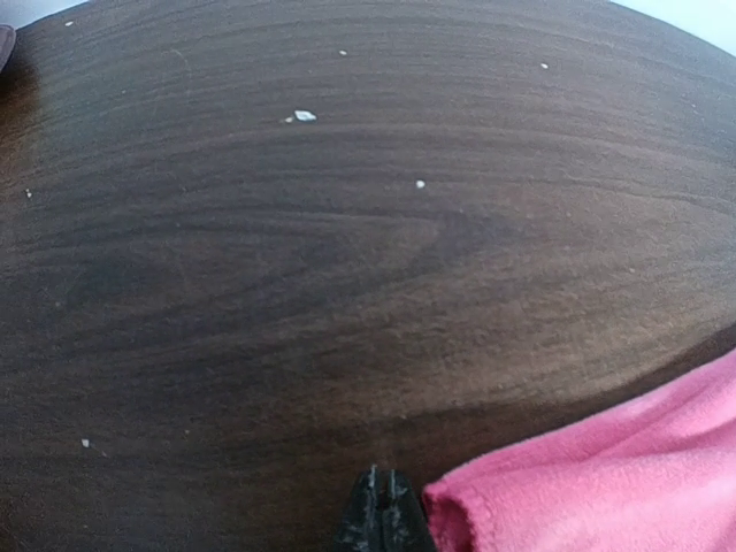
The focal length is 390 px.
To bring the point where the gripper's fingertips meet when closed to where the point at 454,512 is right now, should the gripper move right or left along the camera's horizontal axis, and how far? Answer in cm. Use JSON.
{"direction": "right", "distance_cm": 1.8}

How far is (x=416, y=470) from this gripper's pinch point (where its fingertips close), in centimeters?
1.3

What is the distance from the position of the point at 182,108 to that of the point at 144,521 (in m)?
0.156

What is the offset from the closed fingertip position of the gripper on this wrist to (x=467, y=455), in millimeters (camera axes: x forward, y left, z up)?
(12, -25, 4)

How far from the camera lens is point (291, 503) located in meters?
0.095

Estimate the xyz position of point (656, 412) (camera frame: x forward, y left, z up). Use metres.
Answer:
(0.103, -0.094, -0.042)

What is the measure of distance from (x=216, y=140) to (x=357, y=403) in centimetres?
11.0

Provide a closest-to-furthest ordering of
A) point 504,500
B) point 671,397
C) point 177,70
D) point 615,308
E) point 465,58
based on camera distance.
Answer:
point 504,500
point 671,397
point 615,308
point 177,70
point 465,58

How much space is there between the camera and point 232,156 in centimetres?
13.2

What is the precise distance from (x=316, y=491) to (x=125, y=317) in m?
0.080

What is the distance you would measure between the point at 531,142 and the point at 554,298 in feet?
0.238

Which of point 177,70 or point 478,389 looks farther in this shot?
point 177,70

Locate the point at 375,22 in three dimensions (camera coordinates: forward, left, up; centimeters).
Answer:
(17.4, 0.1, 14.2)

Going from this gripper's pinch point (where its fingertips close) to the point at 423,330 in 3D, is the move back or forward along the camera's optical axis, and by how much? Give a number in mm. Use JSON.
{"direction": "forward", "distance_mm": 24}

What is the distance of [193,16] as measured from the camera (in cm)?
16.6

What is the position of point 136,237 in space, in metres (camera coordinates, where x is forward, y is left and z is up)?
(0.117, 0.085, 0.018)

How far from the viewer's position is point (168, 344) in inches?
4.17

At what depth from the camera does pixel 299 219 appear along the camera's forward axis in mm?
126

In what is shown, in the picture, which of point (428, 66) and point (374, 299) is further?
point (428, 66)

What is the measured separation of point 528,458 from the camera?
0.097m

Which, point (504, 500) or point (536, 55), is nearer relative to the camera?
point (504, 500)

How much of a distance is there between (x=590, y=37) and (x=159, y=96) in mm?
271

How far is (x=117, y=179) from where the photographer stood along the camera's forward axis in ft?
0.406

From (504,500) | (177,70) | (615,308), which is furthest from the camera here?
(177,70)

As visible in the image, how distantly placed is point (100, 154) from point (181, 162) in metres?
0.043

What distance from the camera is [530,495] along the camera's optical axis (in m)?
0.083

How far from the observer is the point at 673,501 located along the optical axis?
0.263 feet
